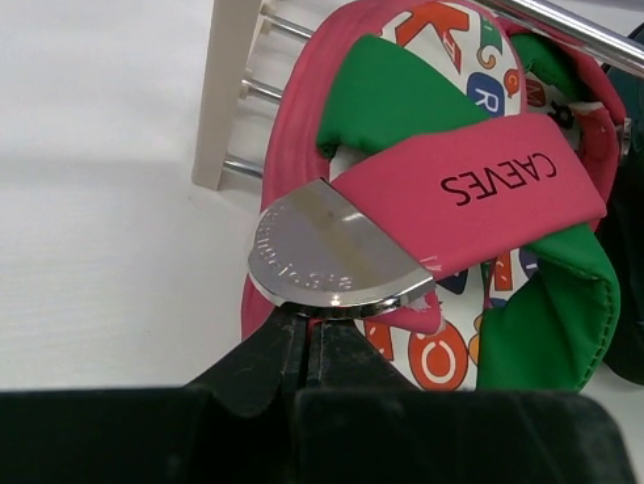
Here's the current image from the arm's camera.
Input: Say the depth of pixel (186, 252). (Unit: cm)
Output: 29.6cm
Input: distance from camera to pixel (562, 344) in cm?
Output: 17.1cm
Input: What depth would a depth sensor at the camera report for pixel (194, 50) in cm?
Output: 34.7cm
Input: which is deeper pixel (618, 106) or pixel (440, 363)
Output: pixel (618, 106)
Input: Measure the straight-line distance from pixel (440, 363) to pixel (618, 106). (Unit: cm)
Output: 16.8cm
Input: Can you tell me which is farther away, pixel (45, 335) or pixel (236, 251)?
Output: pixel (236, 251)
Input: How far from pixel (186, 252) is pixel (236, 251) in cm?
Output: 2.8cm
